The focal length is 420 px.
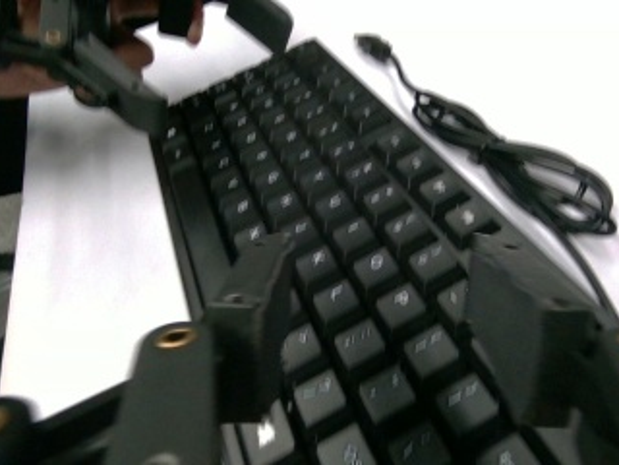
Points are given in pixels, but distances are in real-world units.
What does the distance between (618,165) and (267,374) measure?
19.1 cm

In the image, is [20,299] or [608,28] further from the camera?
[608,28]

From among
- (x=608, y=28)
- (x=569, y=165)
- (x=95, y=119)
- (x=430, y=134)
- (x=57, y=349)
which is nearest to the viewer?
(x=569, y=165)

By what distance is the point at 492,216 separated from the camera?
0.521 ft

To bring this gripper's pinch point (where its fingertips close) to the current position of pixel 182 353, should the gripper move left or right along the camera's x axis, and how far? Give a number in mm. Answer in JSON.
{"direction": "left", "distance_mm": 36}

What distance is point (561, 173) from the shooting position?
6.96 inches

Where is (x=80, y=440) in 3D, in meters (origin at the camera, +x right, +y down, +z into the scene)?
(-0.033, 0.030, 0.063)

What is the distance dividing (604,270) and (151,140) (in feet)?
0.812

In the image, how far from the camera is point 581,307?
0.066m

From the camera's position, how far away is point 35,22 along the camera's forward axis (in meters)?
0.205

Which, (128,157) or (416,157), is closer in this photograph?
(416,157)

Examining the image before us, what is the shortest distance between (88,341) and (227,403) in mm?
150

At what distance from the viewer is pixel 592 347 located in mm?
65

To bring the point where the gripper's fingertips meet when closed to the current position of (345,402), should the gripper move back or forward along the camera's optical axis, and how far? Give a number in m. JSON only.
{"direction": "forward", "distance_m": 0.019}

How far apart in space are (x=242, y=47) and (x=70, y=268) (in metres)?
0.214

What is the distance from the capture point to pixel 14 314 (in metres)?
0.219

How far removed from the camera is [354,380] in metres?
0.135

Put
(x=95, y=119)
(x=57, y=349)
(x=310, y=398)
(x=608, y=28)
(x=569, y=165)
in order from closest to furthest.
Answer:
(x=310, y=398) → (x=569, y=165) → (x=57, y=349) → (x=608, y=28) → (x=95, y=119)

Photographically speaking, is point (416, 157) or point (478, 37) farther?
point (478, 37)

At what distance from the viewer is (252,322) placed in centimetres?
7.1

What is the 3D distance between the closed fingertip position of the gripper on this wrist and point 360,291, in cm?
4.8

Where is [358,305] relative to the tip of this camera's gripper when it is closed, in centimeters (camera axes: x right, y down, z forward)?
(0.1, 1.9, 3.8)

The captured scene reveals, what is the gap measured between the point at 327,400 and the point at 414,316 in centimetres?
3.9

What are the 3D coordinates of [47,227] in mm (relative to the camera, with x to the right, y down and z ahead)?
(-154, -3, 258)

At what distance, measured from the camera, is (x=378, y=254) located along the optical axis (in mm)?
160

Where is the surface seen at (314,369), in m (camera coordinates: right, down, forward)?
(0.002, 0.045, 0.140)

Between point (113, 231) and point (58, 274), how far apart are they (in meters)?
0.034
